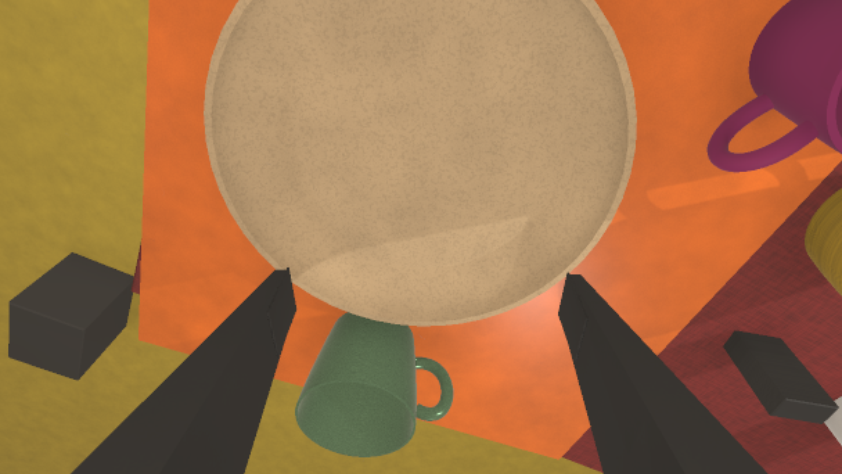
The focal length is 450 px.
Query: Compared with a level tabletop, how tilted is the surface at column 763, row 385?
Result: 90 deg.
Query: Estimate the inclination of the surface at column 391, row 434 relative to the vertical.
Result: 3 deg.
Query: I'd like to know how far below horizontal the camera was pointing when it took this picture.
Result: 58 deg.
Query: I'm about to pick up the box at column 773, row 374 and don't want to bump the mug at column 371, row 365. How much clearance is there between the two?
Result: 222 millimeters.
